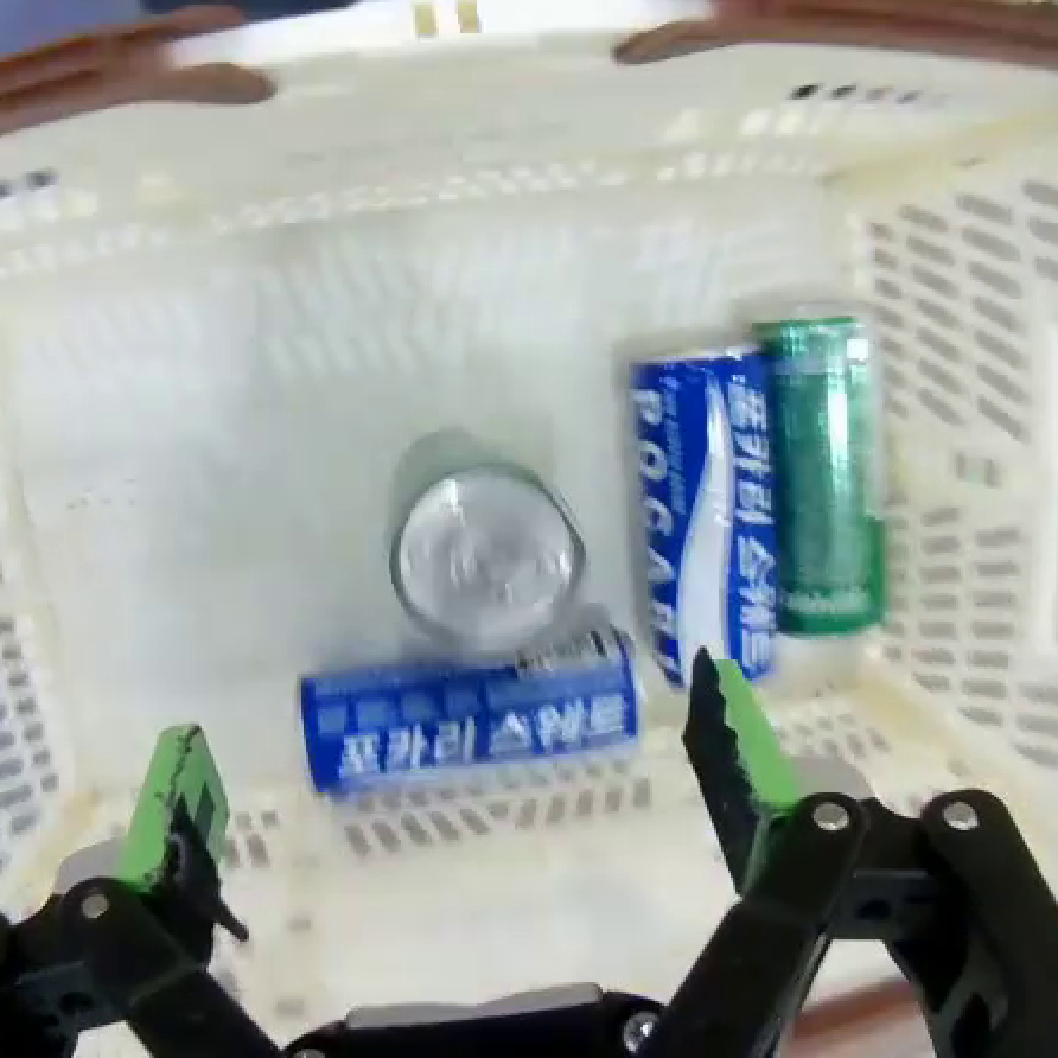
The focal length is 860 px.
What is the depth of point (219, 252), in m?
0.33
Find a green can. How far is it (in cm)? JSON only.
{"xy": [824, 387], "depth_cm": 29.8}
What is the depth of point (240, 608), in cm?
35.6
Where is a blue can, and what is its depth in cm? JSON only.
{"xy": [383, 724], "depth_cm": 31.7}
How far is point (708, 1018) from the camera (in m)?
0.07
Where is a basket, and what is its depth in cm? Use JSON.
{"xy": [51, 359], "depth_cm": 33.4}
